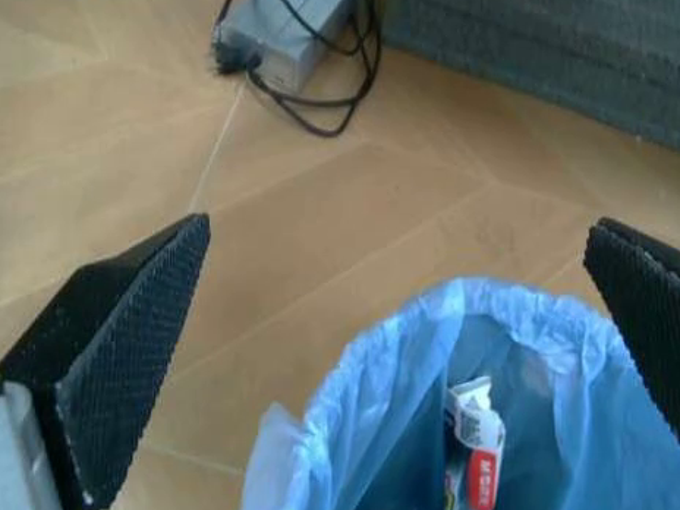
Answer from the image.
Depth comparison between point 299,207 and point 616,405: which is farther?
Point 299,207.
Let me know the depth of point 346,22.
Around 32.2in.
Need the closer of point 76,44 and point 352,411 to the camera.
Point 352,411.
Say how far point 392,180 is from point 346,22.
Around 11.3in.
